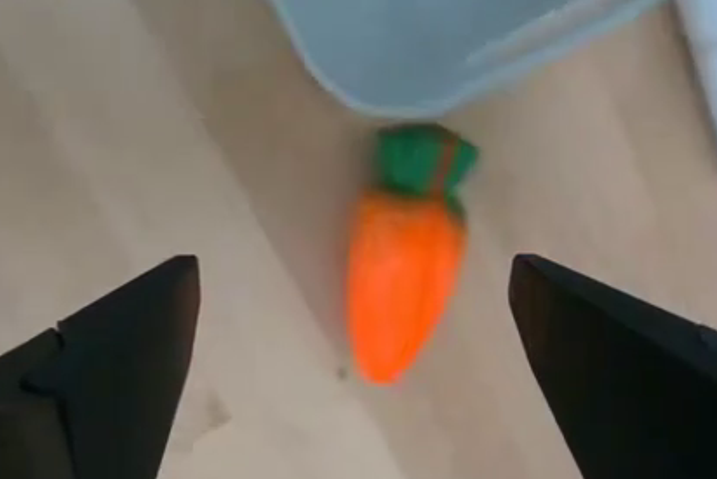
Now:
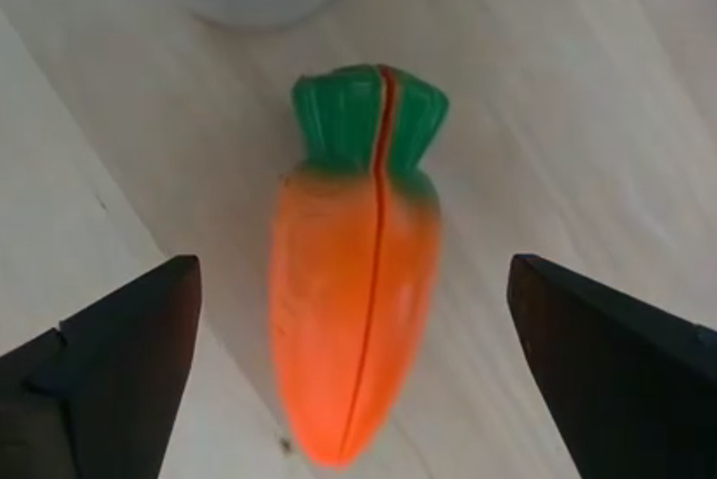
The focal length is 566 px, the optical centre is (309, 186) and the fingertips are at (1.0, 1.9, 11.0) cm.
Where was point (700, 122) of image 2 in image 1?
[636, 170]
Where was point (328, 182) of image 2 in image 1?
[400, 202]
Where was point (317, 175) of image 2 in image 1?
[391, 195]
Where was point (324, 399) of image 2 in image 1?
[384, 341]
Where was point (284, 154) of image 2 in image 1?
[357, 173]
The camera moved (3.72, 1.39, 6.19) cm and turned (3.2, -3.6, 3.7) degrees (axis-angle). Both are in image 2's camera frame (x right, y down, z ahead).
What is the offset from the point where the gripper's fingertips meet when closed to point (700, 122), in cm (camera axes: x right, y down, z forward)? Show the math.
Match in image 1: (636, 170)
Lens distortion: small
Without the rotation = (636, 170) rotated by (-3.2, 3.6, -3.7) degrees = (684, 179)
Shift in y = 179 - 122 = 57 px
Pixels from centre = 179 - 186 = -7 px
Depth = (focal length × move down - pixels from centre × move ahead) / shift = (566 × 1.39 - (-7) × 6.19) / 57 = (786.74 - (-43.33)) / 57 = 830.07 / 57 = 14.6 cm
Right of the camera = (x - centre x) × depth / focal length = (700 - 309) × 14.6 / 566 = 10.1 cm
Down from the camera = (y - centre y) × depth / focal length = (122 - 186) × 14.6 / 566 = -1.7 cm
From the fingertips = (right, down, depth) - fingertips = (10.1, -1.7, 14.6) - (1.0, 1.9, 11.0) = (9.1, -3.6, 3.6) cm
If I closed now, would that point be between the fingertips? no
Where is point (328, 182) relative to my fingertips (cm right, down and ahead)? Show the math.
Match in image 1: (400, 202)
Lens distortion: small
Without the rotation = (400, 202) rotated by (-3.2, 3.6, -3.7) degrees = (439, 227)
Shift in x = 439 - 328 = 111 px
Pixels from centre = 439 - 309 = 130 px
Depth = (focal length × move right - pixels from centre × move ahead) / shift = (566 × 3.72 - 130 × 6.19) / 111 = (2105.52 - 804.7) / 111 = 1300.82 / 111 = 11.7 cm
Right of the camera = (x - centre x) × depth / focal length = (328 - 309) × 11.7 / 566 = 0.4 cm
Down from the camera = (y - centre y) × depth / focal length = (182 - 186) × 11.7 / 566 = -0.1 cm
From the fingertips = (right, down, depth) - fingertips = (0.4, -0.1, 11.7) - (1.0, 1.9, 11.0) = (-0.6, -2.0, 0.7) cm
If I closed now, would that point be between the fingertips? maybe
